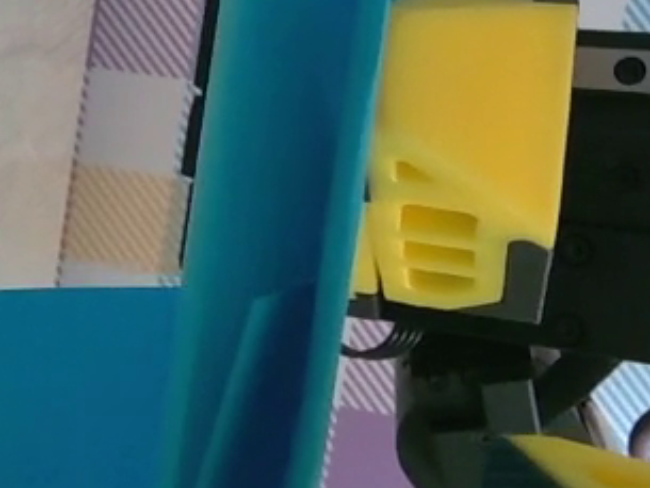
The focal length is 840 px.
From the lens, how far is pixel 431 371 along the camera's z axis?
10.36 inches

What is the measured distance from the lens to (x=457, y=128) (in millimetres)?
110

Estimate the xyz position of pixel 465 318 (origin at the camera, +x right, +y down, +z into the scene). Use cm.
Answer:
(2.6, 1.4, 16.9)

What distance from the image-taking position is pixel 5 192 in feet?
1.717

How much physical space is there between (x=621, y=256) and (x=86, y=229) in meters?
0.622

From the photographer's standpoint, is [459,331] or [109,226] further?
[109,226]

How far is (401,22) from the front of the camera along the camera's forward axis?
106 millimetres

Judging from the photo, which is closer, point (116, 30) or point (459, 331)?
point (459, 331)

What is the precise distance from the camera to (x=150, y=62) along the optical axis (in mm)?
713

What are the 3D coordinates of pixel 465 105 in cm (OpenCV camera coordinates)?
(1.8, -1.8, 11.0)

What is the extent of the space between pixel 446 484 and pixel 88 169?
0.531 metres

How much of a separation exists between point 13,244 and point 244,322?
0.520 m

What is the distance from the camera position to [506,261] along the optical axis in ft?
0.422

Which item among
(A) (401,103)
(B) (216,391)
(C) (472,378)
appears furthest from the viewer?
(C) (472,378)

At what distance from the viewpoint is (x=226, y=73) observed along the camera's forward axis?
0.081 m

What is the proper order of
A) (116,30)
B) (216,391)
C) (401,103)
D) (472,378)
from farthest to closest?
(116,30) > (472,378) > (401,103) > (216,391)

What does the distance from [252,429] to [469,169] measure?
0.049 metres

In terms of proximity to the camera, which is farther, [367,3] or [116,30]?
[116,30]

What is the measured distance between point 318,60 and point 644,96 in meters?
0.116

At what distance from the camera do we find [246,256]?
8.0cm

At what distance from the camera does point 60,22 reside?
0.572m

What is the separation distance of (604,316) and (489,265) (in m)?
0.048

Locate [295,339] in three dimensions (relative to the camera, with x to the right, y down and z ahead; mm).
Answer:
(-3, 9, 79)
